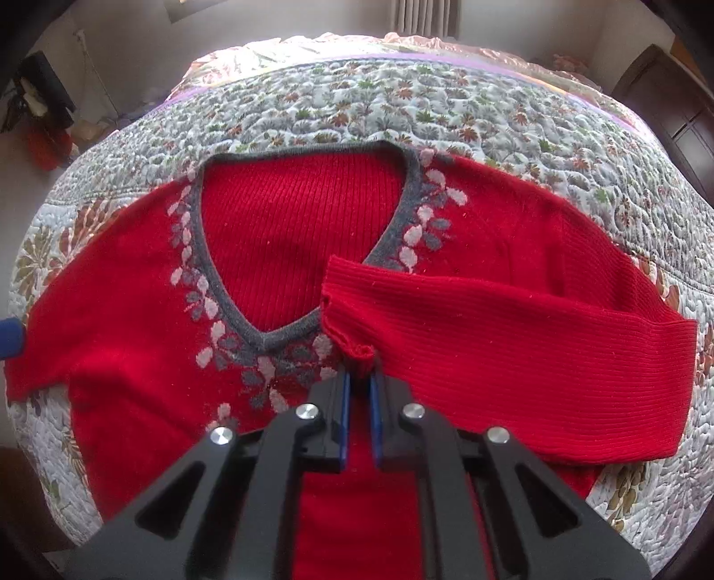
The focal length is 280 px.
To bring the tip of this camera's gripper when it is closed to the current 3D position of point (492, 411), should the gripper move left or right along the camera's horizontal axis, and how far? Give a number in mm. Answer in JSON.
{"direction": "right", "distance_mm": 64}

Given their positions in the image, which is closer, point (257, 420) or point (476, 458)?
point (476, 458)

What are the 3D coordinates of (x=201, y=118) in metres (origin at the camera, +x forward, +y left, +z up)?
(0.217, 0.172, 0.191)

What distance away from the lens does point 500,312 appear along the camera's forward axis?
0.123 meters

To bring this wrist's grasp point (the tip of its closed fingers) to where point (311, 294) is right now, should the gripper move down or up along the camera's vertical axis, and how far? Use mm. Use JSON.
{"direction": "up", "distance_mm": 35}

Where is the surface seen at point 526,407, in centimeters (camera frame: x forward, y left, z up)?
(11.1, -8.5, -5.8)

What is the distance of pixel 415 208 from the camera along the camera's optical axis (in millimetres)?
161

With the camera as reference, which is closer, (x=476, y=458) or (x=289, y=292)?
(x=476, y=458)

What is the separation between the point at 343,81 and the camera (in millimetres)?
189

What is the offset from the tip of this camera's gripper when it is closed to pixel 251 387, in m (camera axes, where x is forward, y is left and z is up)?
(0.012, 0.063, -0.017)

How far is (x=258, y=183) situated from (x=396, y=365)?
0.156 m

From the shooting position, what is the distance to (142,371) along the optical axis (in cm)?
14.9

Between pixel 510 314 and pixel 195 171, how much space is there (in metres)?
0.254

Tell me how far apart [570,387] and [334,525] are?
152 mm

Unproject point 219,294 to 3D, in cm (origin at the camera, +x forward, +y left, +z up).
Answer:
(15.9, 8.9, -0.1)

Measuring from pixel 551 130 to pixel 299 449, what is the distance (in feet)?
0.891

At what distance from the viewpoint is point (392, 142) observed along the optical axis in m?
0.170

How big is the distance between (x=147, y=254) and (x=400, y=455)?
0.780ft

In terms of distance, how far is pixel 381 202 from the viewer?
0.165m

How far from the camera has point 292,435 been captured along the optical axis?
0.211ft

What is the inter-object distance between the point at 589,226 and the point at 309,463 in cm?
21.6

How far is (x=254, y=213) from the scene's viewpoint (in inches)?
6.72

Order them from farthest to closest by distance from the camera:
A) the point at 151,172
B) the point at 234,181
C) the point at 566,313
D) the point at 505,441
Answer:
the point at 151,172 → the point at 234,181 → the point at 566,313 → the point at 505,441

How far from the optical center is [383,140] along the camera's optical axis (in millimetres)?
172

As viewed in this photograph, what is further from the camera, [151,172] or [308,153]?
[151,172]

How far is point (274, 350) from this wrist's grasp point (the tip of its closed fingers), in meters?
0.052

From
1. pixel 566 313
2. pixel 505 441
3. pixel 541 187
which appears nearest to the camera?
pixel 505 441
